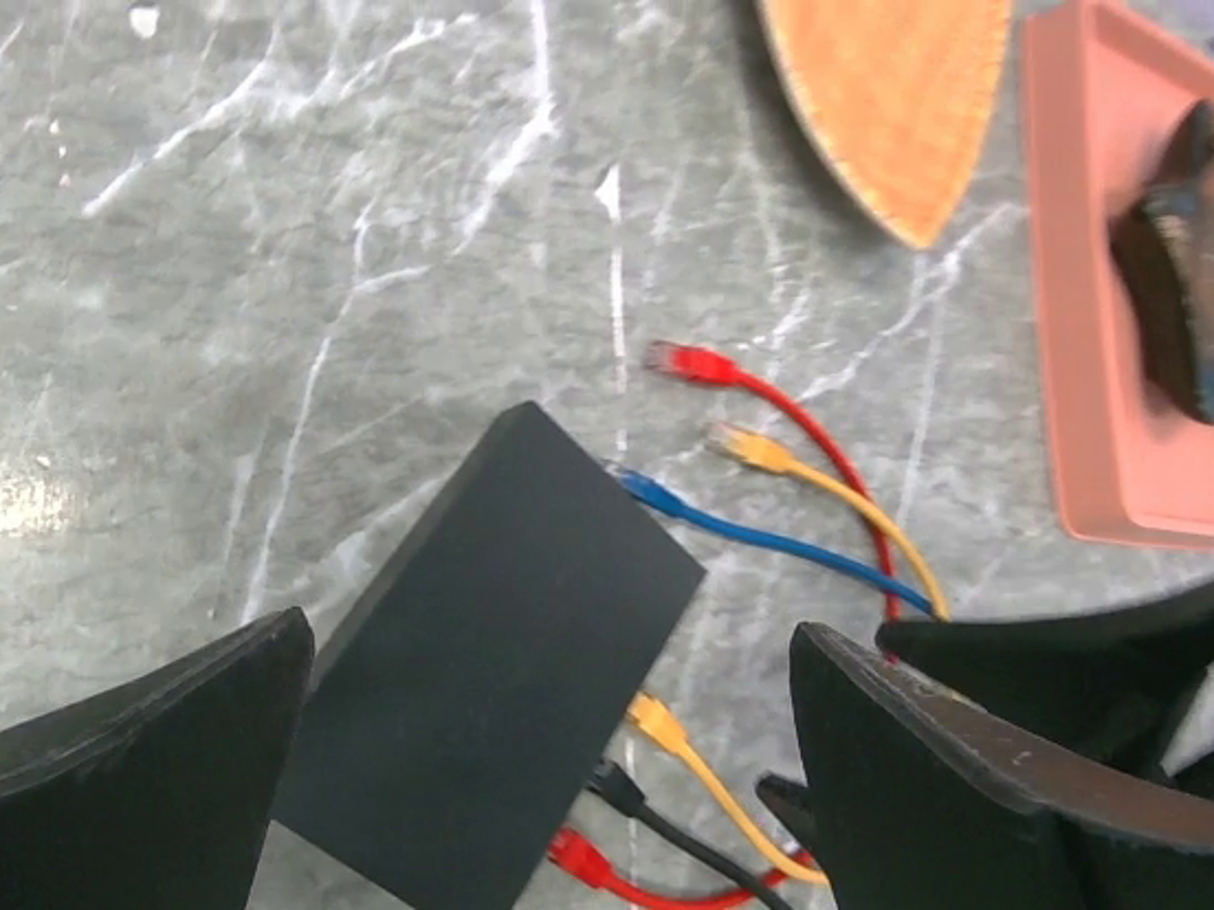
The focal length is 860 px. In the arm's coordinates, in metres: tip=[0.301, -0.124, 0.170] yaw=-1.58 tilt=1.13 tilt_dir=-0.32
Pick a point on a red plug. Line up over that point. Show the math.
Red plug: pixel (682, 361)
Where the gripper would land: (324, 647)
Gap right in the image ≈ 0.146 m
Gap up in the image ≈ 0.123 m
Image right, in the arm's axes = (cos(yaw), sin(yaw)) = (cos(-1.58), sin(-1.58)) = (-0.009, -1.000)
Image up, in the arm's axes = (-sin(yaw), cos(yaw)) = (1.000, -0.009)
Move = gap right × image right + gap up × image up = 0.146 × (-0.009, -1.000) + 0.123 × (1.000, -0.009) = (0.122, -0.147) m
Target = tip + move = (0.301, -0.124) + (0.122, -0.147) = (0.423, -0.271) m
Distance to move = √(0.122² + (-0.147)²) = 0.191 m
Already lined up (within 0.02 m)? 0.191 ≥ 0.02, so no
